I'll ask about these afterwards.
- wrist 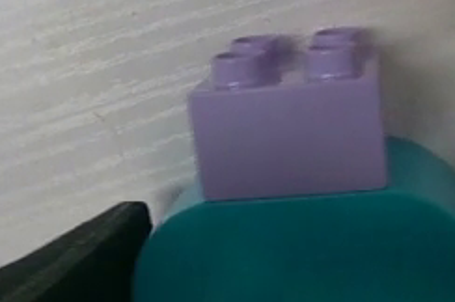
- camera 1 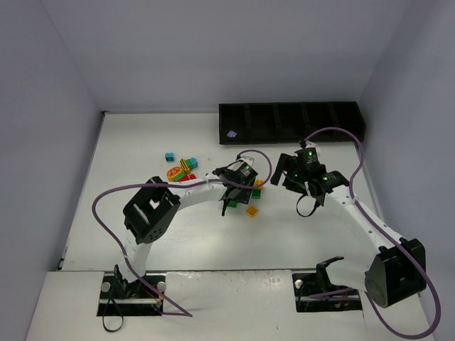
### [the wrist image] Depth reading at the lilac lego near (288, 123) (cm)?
Around 11.7cm.

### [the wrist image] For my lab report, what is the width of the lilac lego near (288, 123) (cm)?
Around 3.1cm.

